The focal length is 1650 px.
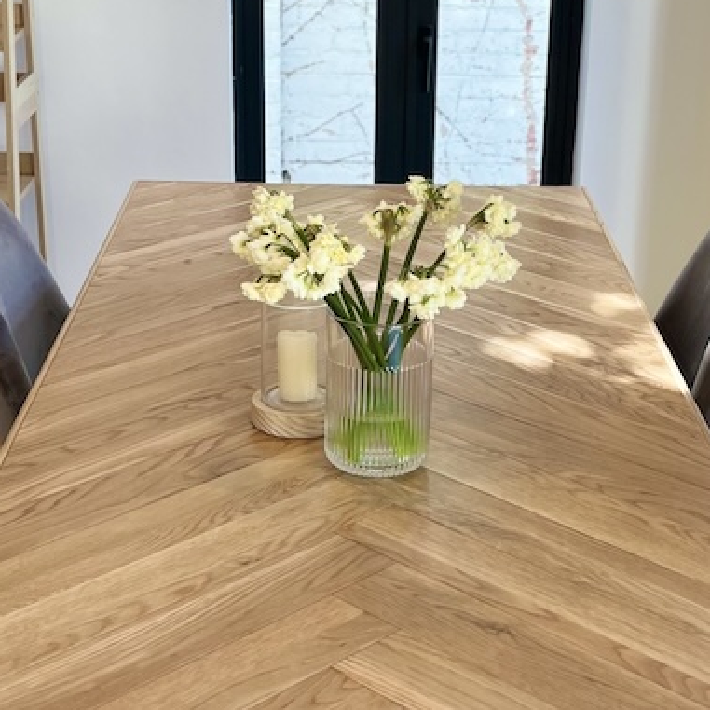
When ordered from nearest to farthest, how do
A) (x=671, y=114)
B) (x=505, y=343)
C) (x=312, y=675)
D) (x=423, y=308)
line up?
(x=312, y=675) < (x=423, y=308) < (x=505, y=343) < (x=671, y=114)

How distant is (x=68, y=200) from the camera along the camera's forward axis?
4747mm

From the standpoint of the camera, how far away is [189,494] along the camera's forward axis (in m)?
2.12

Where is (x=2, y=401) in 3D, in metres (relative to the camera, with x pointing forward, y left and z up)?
(2.90, 0.62, -0.08)

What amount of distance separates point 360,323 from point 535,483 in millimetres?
315

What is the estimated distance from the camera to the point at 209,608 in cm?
182

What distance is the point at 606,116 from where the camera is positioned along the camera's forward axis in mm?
4770

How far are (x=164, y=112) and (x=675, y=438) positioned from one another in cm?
267

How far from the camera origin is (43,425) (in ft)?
7.72

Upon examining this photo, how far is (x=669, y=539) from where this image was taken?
2.02 metres

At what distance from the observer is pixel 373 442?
86.0 inches

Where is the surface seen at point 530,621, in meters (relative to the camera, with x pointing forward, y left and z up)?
(1.80, -0.19, -0.29)

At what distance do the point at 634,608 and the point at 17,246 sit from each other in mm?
1660

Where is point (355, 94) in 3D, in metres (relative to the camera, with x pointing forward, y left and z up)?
(4.91, 0.00, 0.76)

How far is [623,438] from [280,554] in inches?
24.4

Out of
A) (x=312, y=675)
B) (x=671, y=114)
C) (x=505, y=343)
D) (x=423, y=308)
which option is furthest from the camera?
(x=671, y=114)

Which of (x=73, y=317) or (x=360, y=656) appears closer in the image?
(x=360, y=656)

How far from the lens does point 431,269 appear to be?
2.15m

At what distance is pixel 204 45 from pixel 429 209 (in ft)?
7.98

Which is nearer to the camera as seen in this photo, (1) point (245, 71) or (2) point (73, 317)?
(2) point (73, 317)

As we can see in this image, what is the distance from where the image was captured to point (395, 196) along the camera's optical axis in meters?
3.63

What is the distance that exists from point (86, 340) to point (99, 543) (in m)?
0.80

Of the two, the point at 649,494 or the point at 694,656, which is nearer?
the point at 694,656
